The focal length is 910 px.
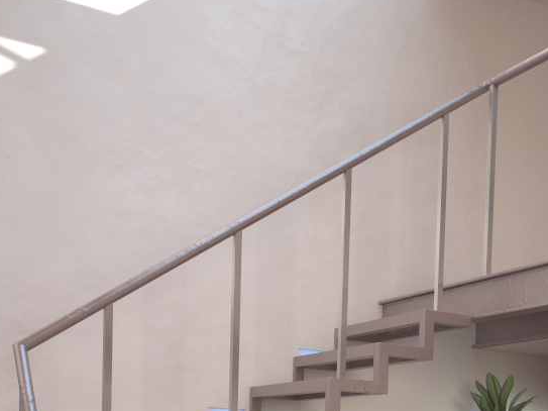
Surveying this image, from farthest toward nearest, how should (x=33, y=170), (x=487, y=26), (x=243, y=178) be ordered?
1. (x=487, y=26)
2. (x=243, y=178)
3. (x=33, y=170)

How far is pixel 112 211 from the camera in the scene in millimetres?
4885

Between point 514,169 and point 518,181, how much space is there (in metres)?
0.08

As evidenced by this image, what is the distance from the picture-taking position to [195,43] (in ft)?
17.3

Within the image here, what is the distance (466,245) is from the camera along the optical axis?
5794mm

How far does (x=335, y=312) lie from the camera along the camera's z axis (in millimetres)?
5298

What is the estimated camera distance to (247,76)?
5374mm

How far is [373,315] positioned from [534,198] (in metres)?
1.47

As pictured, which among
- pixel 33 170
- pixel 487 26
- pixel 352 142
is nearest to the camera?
pixel 33 170

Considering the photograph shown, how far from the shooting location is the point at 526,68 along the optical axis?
15.1 ft

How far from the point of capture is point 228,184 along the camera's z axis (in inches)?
204

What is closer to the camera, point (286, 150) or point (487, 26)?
point (286, 150)

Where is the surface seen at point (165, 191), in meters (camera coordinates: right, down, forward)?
(-0.55, -0.05, 5.03)

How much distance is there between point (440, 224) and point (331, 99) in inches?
49.2

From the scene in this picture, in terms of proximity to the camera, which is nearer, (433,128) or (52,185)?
(52,185)

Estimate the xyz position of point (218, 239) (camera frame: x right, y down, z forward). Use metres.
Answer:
(-0.23, 0.15, 4.08)

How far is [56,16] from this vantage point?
4993 mm

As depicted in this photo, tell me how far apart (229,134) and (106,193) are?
759mm

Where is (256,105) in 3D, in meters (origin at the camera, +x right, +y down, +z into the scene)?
(-0.08, -0.50, 5.36)

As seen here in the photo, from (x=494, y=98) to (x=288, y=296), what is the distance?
147 cm

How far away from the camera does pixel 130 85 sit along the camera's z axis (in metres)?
5.08

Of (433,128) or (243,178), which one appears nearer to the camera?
(243,178)

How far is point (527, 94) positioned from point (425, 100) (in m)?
0.81
